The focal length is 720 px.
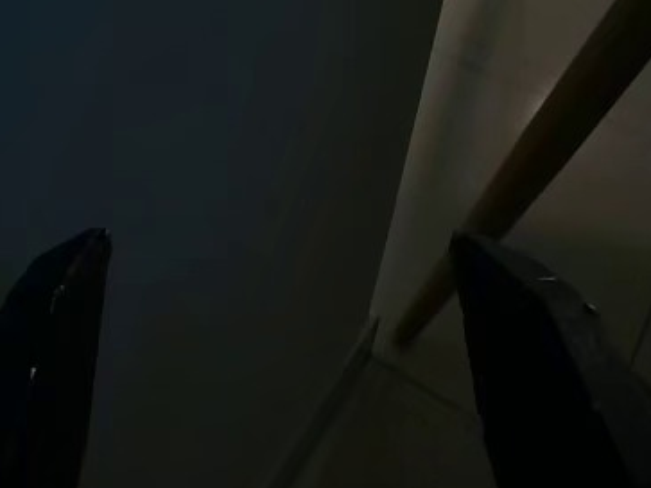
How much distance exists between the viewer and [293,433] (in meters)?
0.751

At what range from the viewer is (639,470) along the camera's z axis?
0.235 ft

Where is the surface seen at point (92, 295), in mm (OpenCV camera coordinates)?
(-34, 8, 101)

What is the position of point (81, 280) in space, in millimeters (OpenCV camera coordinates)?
(-33, 5, 95)

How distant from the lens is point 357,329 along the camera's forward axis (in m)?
0.811

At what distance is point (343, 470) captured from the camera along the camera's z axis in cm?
83.8

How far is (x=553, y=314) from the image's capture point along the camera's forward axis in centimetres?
8.7

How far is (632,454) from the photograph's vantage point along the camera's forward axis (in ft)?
0.239

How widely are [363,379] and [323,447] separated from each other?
0.094 m

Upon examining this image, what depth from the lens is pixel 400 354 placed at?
90.3cm

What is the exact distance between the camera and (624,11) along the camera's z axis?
52.0 centimetres

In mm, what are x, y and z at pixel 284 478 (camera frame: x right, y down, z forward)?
(-49, 259, 822)

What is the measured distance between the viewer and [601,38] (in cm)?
53.7
